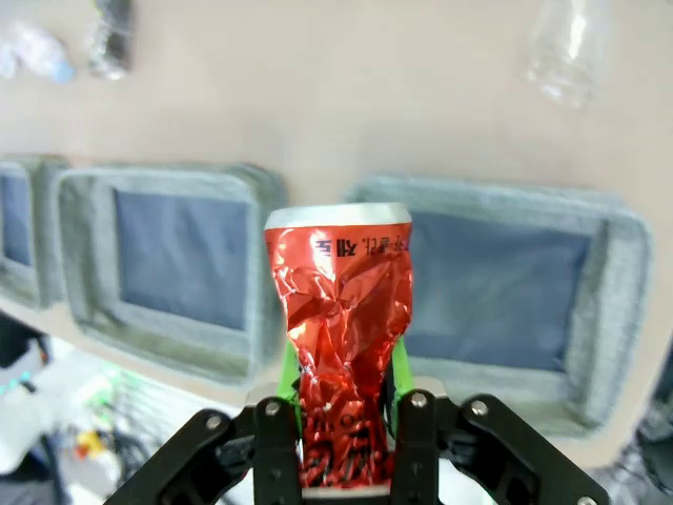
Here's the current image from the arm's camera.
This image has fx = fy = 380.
[INFO] depth reading for the spot at (481,152) (millimeters): 349
[INFO] the dented red can at (339,287) observed depth (millimeters): 108
[INFO] farther of the spot at (191,60) and the spot at (659,213): spot at (191,60)
[INFO] the spot at (353,225) vs the spot at (123,461) nearer: spot at (353,225)
[INFO] excess range of the spot at (114,242) relative to the spot at (566,169) (millimeters): 134
[INFO] estimated 3D distance, the spot at (353,225) to the dented red can at (339,287) (millimeters): 18
